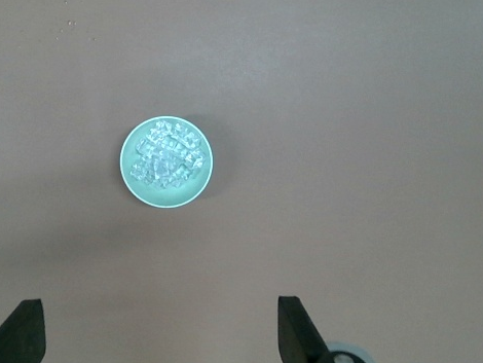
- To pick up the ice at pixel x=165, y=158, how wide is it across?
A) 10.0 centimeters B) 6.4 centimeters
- A
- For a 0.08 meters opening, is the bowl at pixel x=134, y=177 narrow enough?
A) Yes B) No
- B
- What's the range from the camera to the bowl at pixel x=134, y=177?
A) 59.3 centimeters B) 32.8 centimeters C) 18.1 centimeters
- A
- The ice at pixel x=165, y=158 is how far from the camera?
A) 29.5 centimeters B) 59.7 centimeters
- B
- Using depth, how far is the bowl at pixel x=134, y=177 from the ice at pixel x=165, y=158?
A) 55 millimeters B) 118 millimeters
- A
